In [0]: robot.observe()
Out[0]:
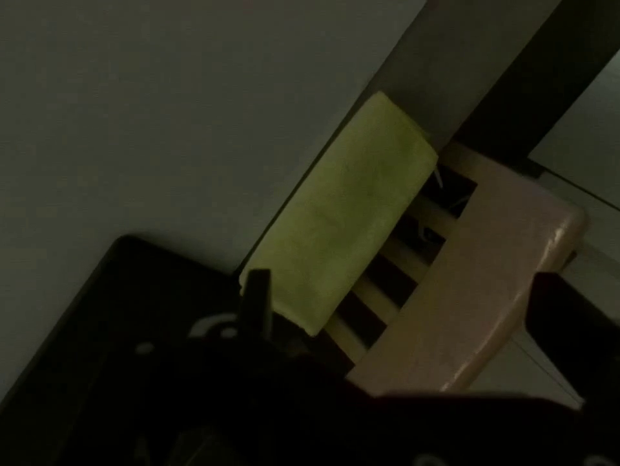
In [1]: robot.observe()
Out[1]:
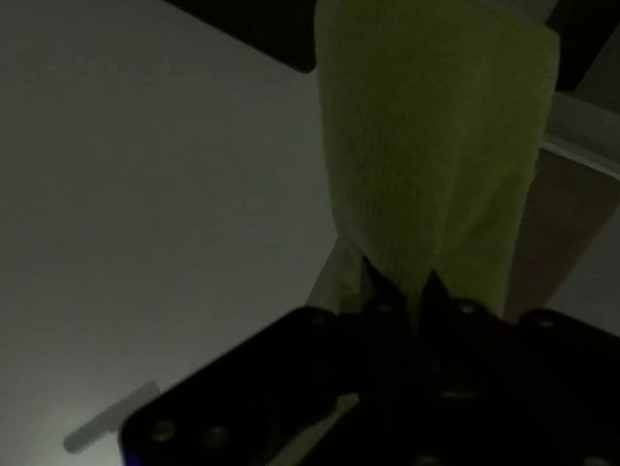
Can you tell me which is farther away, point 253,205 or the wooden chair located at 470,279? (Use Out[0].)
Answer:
The wooden chair located at 470,279
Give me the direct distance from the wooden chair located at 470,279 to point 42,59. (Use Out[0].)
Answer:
16.2 inches
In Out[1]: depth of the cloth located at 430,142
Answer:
5.6 inches
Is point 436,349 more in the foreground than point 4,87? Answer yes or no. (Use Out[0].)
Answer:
No
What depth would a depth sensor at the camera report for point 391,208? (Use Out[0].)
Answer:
16.7 inches
